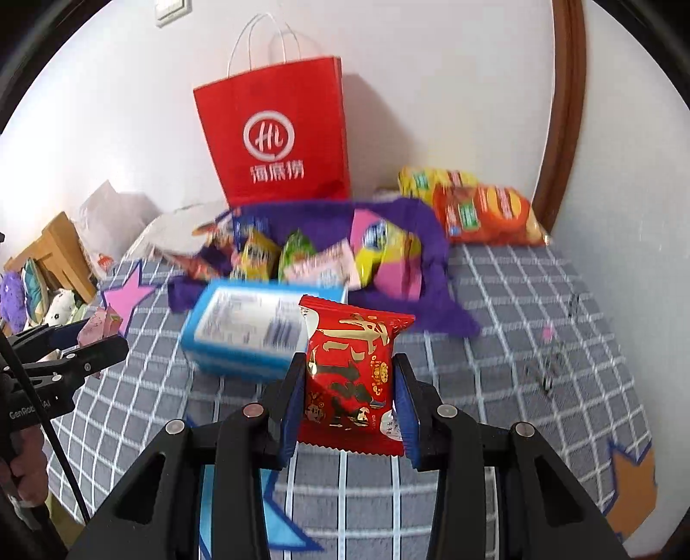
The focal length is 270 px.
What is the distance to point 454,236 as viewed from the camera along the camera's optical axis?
13.83 inches

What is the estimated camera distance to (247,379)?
23.6 cm

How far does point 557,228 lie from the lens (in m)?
0.482

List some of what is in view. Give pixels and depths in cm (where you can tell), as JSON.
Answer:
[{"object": "wooden stool", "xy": [56, 253]}, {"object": "red paper bag", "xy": [276, 138], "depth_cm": 34.2}, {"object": "orange chip bag", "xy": [486, 215], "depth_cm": 34.8}, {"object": "white label", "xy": [249, 331], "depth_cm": 21.5}]

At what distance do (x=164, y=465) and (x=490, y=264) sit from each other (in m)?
0.388

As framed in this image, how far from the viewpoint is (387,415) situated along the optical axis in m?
0.098

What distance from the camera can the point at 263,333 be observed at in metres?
0.213

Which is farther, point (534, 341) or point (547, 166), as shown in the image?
point (547, 166)

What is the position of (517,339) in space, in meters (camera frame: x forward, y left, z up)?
(0.248, -0.185, -0.052)

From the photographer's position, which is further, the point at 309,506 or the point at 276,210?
the point at 276,210

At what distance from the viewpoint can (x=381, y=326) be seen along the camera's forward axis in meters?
0.108

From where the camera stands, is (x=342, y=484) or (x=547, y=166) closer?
(x=342, y=484)

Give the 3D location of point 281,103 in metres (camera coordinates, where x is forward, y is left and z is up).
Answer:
(0.300, 0.097, 0.271)

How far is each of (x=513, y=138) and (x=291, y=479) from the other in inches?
26.47

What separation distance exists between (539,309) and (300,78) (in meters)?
0.443

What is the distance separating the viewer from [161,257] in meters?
0.266

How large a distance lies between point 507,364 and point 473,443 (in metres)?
0.215

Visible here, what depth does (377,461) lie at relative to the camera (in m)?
0.184
